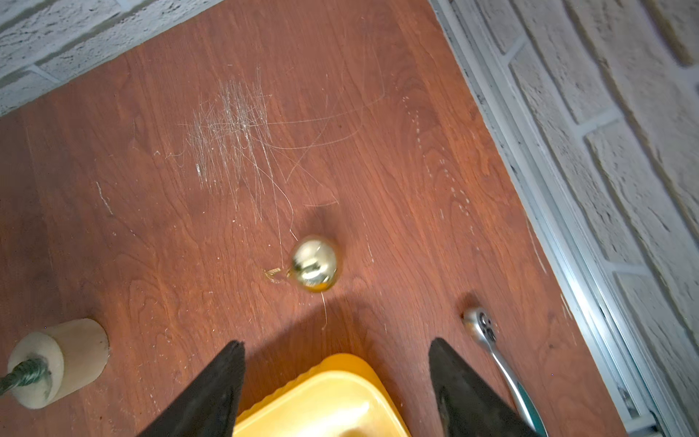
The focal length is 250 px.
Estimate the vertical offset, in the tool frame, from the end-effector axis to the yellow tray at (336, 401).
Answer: Shift 21.0 centimeters down.
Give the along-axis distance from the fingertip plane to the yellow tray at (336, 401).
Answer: That'd be 9.6 centimeters.
